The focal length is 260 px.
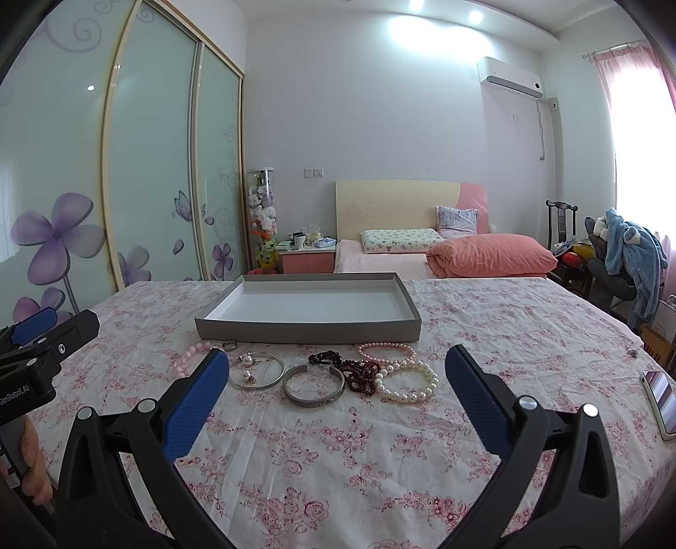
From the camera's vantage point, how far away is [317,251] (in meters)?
2.133

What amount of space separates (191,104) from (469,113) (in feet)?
8.158

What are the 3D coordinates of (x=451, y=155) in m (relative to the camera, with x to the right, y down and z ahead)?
(1.101, -1.157, 2.178)

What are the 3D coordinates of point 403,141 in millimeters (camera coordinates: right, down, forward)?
(617, -1245, 2166)

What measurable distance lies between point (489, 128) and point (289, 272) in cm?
248.9

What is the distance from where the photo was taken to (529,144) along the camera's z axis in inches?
80.84

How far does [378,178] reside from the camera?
7.498ft

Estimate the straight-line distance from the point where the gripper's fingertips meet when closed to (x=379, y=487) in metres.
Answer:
0.129

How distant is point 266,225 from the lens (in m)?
2.237

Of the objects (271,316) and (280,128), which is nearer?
(271,316)

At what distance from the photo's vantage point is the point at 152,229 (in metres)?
1.125

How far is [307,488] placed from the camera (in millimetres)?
146

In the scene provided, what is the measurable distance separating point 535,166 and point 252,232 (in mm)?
3160

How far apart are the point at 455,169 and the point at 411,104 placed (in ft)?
2.498

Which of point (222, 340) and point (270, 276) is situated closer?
point (222, 340)

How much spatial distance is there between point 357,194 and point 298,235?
64.9 centimetres

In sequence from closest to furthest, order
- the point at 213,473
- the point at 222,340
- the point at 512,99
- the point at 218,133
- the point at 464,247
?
the point at 213,473
the point at 222,340
the point at 464,247
the point at 218,133
the point at 512,99

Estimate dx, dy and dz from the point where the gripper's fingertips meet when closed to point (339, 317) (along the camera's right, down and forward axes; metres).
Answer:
(0.001, 0.034, 0.289)

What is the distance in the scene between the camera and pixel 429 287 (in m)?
0.531

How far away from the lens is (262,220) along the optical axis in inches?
87.35

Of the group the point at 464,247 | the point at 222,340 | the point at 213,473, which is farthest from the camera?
the point at 464,247

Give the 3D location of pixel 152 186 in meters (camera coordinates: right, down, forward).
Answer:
(-1.004, -0.476, 1.089)

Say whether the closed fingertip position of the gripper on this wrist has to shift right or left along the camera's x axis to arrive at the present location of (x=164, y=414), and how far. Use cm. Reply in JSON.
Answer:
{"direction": "left", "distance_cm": 5.5}

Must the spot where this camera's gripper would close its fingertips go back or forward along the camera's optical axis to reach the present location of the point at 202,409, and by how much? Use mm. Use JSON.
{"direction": "back", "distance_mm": 53}

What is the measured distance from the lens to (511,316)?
0.377m

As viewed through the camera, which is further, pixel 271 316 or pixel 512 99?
pixel 512 99

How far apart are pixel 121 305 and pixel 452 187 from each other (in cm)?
253.8
